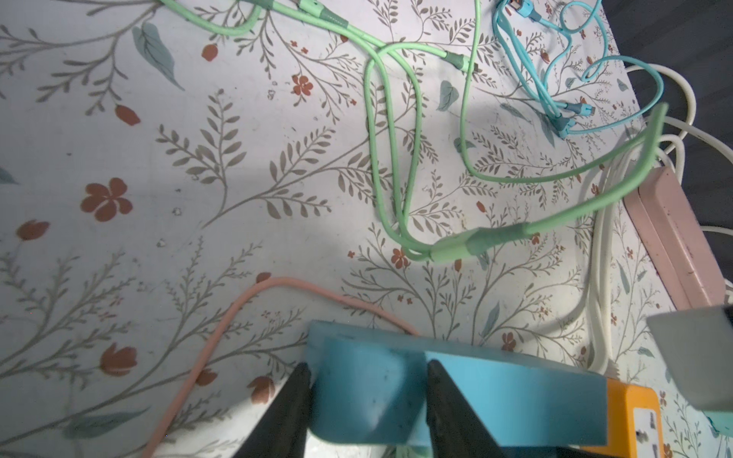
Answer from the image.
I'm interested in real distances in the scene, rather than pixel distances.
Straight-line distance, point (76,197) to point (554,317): three hundred four millimetres.
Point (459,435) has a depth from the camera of sixty-three millimetres.
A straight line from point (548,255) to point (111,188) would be two hundred ninety-two millimetres long.
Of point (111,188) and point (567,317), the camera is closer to point (111,188).
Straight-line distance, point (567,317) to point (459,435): two hundred eighteen millimetres.
